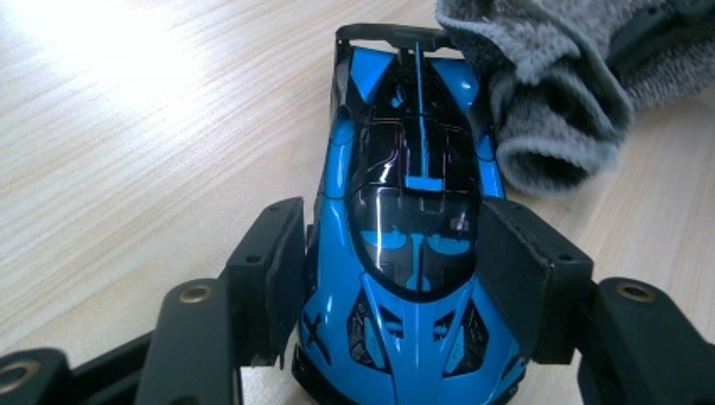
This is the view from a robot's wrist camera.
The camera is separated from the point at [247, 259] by 7 centimetres.
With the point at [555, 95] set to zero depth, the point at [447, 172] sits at -3 centimetres.
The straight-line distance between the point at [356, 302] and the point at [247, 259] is 3 centimetres.
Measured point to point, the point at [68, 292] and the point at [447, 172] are 13 centimetres apart.
